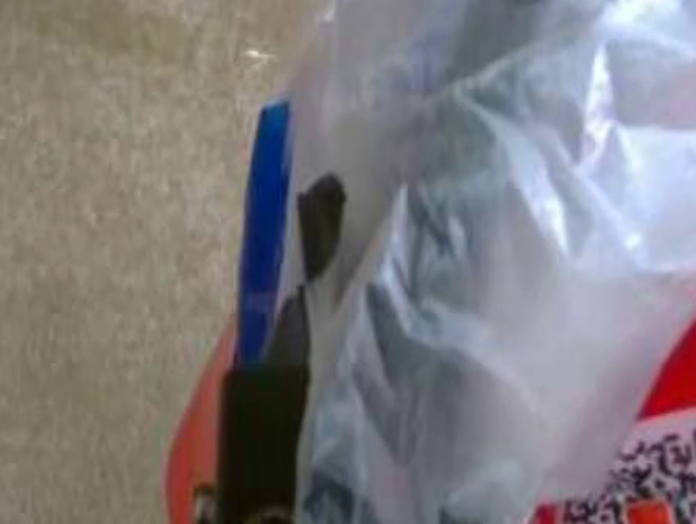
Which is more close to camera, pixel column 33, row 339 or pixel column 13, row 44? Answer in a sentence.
Pixel column 33, row 339 sits closer.

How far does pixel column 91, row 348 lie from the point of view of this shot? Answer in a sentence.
I'd say 44.1 centimetres.

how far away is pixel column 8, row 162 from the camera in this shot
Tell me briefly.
Roughly 45.5 centimetres from the viewpoint.

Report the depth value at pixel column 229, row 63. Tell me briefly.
Depth: 59.5 centimetres.

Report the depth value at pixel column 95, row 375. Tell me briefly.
Somewhere near 43.7 centimetres.

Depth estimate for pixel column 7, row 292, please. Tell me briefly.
42.4 centimetres from the camera.

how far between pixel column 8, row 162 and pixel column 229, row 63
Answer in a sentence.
It's about 19.5 centimetres.

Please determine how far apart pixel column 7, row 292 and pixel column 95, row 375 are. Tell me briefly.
Looks like 6.3 centimetres.

